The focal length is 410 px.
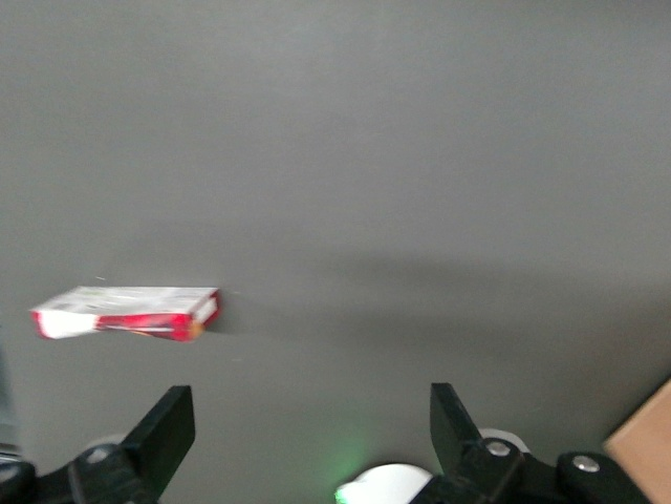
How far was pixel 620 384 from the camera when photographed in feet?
1.966

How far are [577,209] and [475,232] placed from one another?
0.133 meters

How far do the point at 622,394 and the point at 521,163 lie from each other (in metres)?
0.385

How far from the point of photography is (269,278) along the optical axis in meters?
0.593

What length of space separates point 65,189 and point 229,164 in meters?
0.245

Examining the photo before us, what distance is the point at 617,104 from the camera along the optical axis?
1.611ft

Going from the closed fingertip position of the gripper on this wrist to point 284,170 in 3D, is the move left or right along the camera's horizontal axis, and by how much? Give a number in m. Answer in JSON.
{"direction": "left", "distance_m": 0.060}

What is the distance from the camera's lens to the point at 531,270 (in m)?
0.559

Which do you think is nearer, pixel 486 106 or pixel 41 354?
pixel 486 106

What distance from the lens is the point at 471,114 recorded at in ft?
1.665

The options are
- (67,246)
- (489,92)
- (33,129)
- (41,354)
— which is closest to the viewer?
(489,92)

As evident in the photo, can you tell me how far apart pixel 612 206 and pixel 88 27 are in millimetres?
710

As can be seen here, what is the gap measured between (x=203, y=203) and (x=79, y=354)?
1.126 feet

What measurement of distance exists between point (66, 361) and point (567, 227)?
2.598 feet

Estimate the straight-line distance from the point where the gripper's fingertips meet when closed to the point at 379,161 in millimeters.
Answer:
415

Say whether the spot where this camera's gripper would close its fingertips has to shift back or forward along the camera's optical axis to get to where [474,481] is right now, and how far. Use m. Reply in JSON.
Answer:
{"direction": "back", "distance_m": 0.073}

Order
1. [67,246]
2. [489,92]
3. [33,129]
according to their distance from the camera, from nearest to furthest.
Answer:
[489,92]
[33,129]
[67,246]

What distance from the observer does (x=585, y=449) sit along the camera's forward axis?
63.6cm

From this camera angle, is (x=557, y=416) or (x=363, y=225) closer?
(x=363, y=225)

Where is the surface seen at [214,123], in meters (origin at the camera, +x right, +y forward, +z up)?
(-0.164, 0.535, 0.177)

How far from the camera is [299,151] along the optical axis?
0.537 m

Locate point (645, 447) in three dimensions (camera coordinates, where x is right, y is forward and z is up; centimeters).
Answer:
(42.7, 56.5, -26.5)

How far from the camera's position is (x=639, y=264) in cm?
54.5

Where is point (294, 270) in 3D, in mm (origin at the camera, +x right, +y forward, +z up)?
(-64, 587, -18)

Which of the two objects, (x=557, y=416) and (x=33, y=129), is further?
(x=557, y=416)

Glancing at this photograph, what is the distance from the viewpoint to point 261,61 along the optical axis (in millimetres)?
508

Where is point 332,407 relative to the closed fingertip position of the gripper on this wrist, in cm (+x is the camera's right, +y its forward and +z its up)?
(0.3, 48.7, -18.8)
